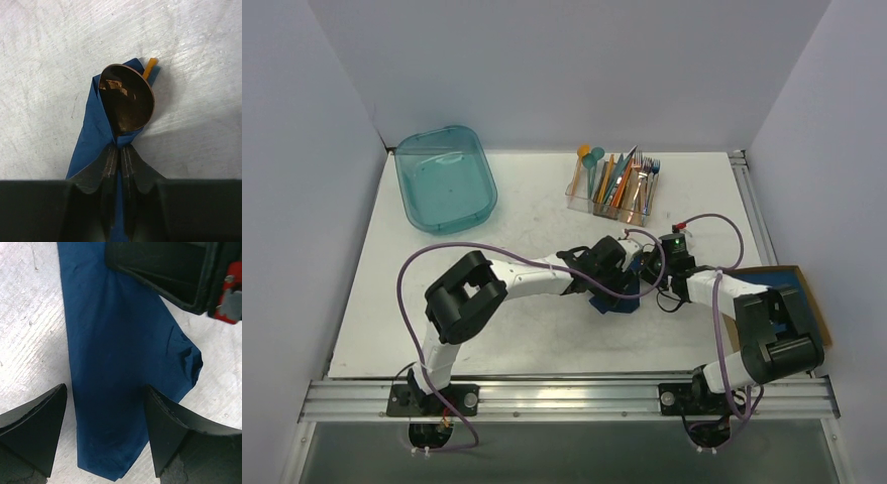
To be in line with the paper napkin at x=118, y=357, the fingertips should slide 9 millimetres to the right.
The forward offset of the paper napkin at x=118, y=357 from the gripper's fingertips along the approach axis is 17 millimetres.
